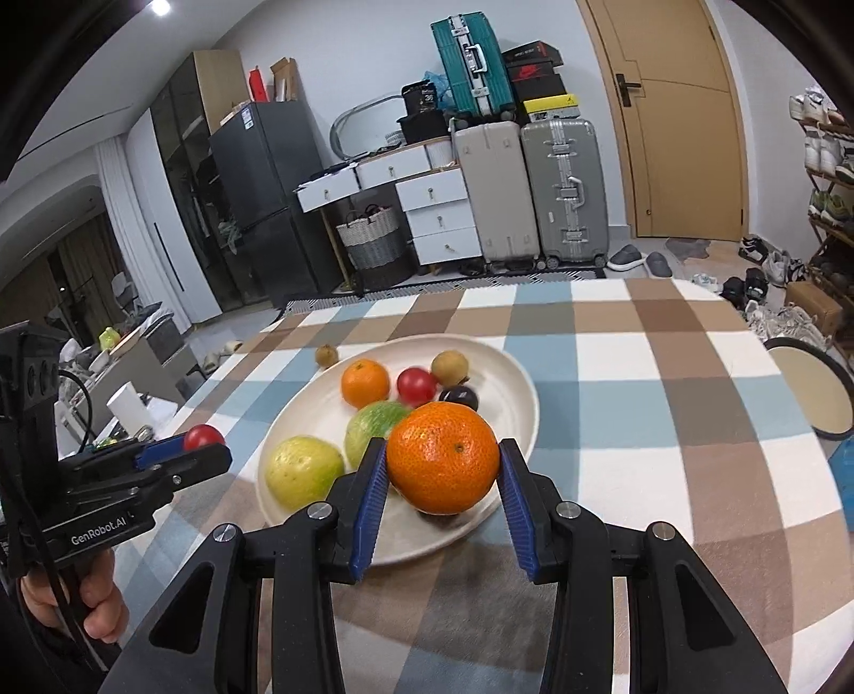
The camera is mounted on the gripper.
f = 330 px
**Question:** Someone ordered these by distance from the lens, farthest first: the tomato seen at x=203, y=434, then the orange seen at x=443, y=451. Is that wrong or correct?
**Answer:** correct

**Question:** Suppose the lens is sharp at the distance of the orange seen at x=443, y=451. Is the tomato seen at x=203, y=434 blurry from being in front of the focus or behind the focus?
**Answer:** behind the focus

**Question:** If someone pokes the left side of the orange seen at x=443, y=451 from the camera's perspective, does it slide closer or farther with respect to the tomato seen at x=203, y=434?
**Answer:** farther

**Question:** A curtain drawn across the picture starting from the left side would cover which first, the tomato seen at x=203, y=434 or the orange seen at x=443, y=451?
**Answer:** the tomato

